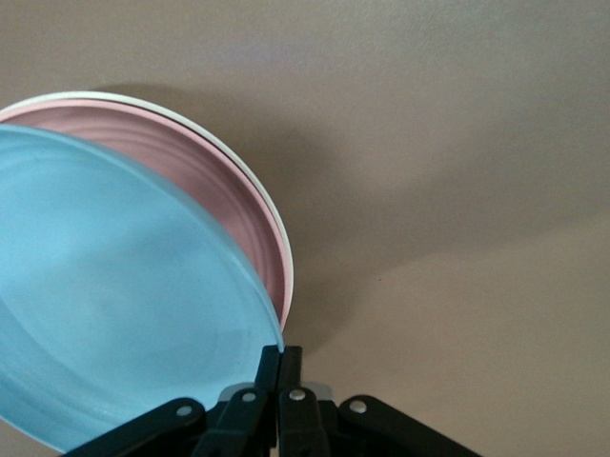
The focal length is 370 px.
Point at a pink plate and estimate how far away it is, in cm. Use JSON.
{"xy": [206, 177], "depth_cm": 19.0}
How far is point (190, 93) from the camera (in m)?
0.197
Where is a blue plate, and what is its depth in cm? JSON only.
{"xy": [114, 295], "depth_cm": 17.5}
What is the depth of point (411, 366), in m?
0.268
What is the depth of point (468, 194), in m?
0.219
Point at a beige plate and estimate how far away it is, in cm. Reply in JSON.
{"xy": [86, 93], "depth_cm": 18.5}
